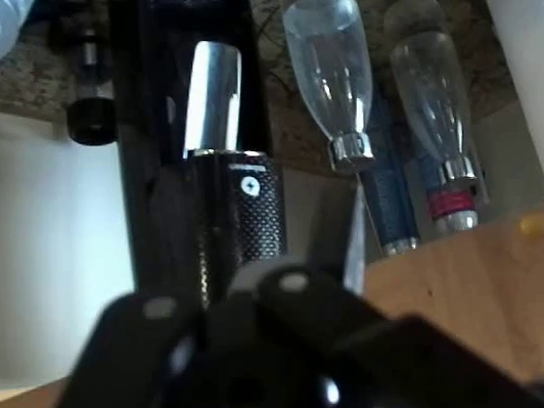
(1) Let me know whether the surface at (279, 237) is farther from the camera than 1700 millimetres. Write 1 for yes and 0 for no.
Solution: 0
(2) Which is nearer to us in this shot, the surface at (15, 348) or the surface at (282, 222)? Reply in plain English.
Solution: The surface at (282, 222) is nearer.
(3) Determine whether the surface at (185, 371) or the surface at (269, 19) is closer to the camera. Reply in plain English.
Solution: Should be the surface at (185, 371).
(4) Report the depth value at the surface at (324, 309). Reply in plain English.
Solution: Roughly 111 millimetres.
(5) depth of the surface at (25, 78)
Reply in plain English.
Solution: Somewhere near 936 millimetres.
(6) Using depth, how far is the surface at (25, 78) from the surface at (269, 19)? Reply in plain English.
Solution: About 293 millimetres.
